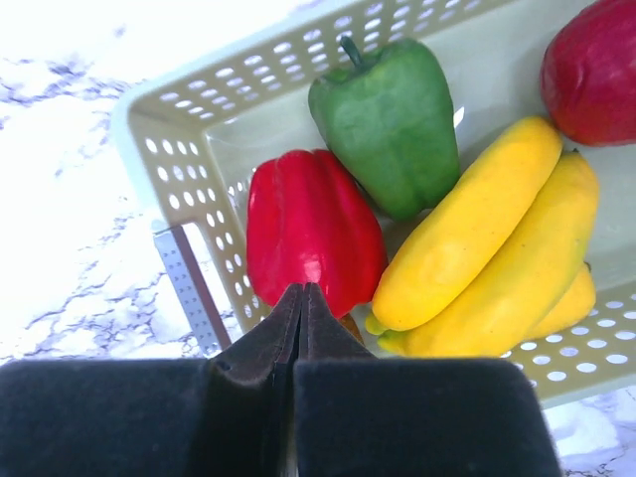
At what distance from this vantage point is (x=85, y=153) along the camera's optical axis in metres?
0.268

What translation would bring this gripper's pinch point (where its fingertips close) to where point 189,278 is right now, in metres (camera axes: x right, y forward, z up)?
(-0.056, 0.035, 0.002)

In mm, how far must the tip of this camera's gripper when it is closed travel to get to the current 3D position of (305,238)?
42

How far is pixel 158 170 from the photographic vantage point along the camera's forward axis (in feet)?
0.615

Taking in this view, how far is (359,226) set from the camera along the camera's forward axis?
20.6 cm

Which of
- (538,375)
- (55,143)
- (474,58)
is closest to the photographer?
(538,375)

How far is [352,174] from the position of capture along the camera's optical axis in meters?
0.207

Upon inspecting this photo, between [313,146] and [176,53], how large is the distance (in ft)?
0.356

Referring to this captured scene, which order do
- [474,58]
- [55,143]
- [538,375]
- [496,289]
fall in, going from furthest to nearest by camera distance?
[55,143] → [474,58] → [538,375] → [496,289]

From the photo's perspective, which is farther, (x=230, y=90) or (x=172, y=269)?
(x=230, y=90)

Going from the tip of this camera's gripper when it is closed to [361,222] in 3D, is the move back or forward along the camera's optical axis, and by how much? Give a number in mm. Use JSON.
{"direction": "forward", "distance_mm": 57}

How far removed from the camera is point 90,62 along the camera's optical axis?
257mm

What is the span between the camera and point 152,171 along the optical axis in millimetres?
183

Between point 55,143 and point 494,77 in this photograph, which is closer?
point 494,77

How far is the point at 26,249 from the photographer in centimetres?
28.4

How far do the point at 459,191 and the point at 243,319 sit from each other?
0.135m

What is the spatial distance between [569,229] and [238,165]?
194 mm

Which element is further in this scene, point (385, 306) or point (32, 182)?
point (32, 182)

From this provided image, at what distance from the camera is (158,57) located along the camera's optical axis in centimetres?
25.3

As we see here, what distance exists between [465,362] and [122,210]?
0.934 ft

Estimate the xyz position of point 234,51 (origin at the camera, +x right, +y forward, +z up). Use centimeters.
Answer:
(-3.8, 17.0, 8.3)

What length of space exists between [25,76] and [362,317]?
0.279 metres

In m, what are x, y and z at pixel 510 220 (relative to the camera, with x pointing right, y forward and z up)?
(0.088, 0.180, 0.010)

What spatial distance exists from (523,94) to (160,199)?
0.219 m

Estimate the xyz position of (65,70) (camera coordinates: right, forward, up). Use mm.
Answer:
(-172, 259, 115)

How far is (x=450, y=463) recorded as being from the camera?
29 mm

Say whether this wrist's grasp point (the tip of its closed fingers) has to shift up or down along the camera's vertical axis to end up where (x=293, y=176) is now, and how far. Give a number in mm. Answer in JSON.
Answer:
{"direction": "up", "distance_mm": 52}
